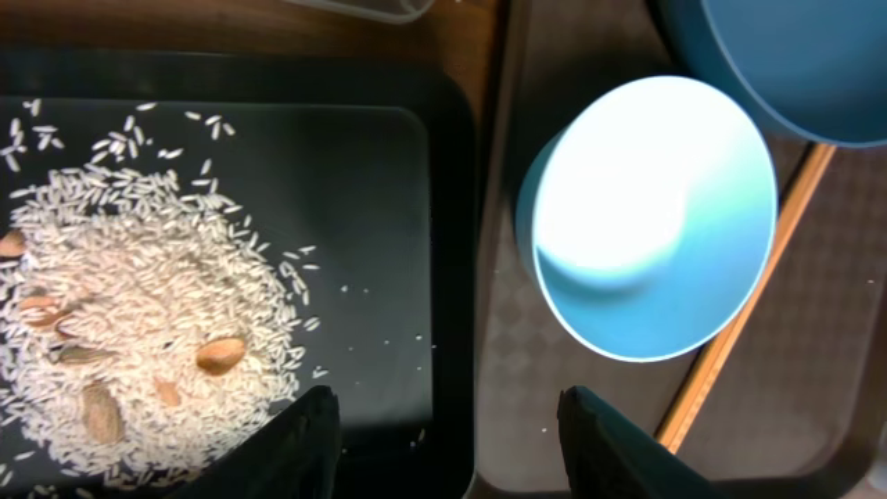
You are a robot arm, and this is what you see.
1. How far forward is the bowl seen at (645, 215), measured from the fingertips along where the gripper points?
Something like 14.9cm.
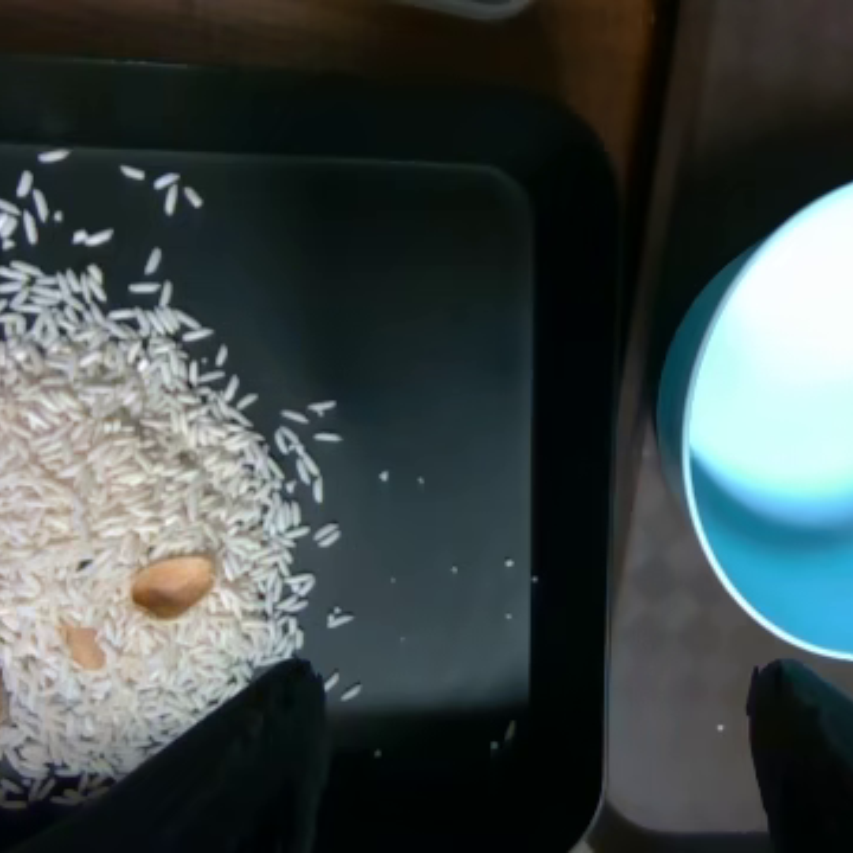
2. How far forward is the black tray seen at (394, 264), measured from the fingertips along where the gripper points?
Something like 12.3cm.
